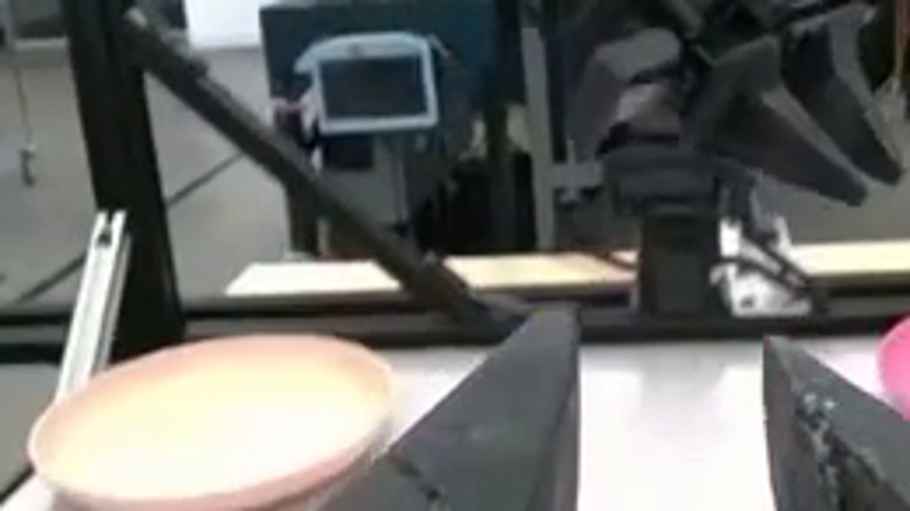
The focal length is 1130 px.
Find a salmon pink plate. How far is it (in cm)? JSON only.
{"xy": [211, 421], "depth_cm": 62.8}
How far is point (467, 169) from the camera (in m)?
2.769
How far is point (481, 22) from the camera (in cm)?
252.4
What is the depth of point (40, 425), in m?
0.591
